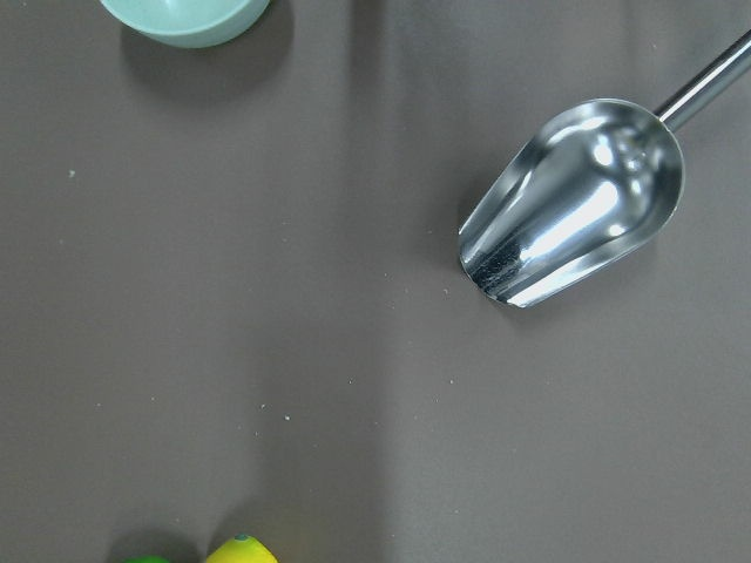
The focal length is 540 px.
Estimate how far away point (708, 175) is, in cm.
36.8
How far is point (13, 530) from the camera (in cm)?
40.1
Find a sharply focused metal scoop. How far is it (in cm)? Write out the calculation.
Location: (593, 187)
Edge pixels: (580, 104), (654, 232)
Apparent span = √((654 - 580)² + (232 - 104)²) = 148 px
Physical span ≈ 9.3 cm
Depth = focal length × physical span / apparent span = 540 × 9.3 / 148 = 33.9 cm
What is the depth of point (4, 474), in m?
0.405
